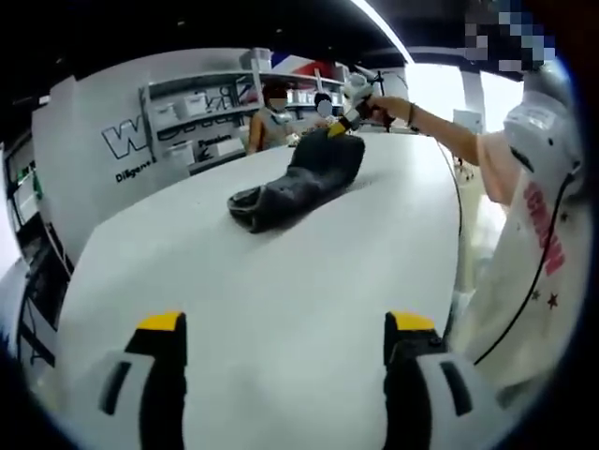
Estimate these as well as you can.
- What is the distance between the camera and pixel column 245, row 75? (Unit: inches) Return JSON.
- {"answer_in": 97.7}
- What is the distance between the camera and pixel column 319, row 281? (Unit: inches) Return JSON.
- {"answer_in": 8.5}
- What is the distance between the camera and pixel column 370, row 351? (Unit: inches) Return JSON.
- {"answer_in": 5.2}
- What is the distance between the camera and pixel column 449, row 278? (Unit: inches) Return JSON.
- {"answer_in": 6.8}
- What is the distance between the camera and pixel column 207, row 156? (Unit: inches) Return JSON.
- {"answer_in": 92.2}
- What is the distance between the camera and pixel column 246, row 333? (Unit: inches) Return JSON.
- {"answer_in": 6.5}
